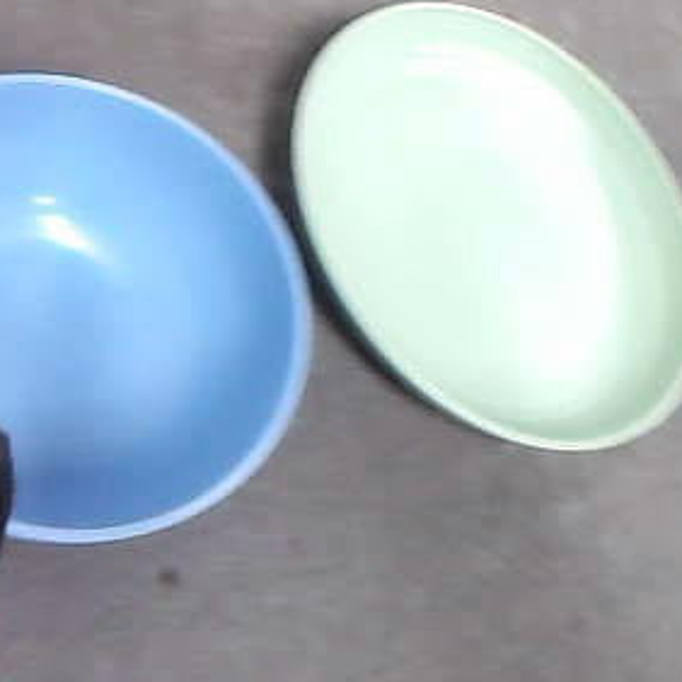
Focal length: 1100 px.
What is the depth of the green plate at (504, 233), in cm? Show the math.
Actual span ~ 20.0 cm
Edges: (361, 19), (637, 434)
Apparent span = sqrt((637 - 361)**2 + (434 - 19)**2) = 498 px
Depth = focal length * actual span / apparent span = 1100 * 20.0 / 498 = 44.2 cm
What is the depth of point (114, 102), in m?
0.353
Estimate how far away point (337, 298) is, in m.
0.395
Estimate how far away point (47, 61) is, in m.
0.397
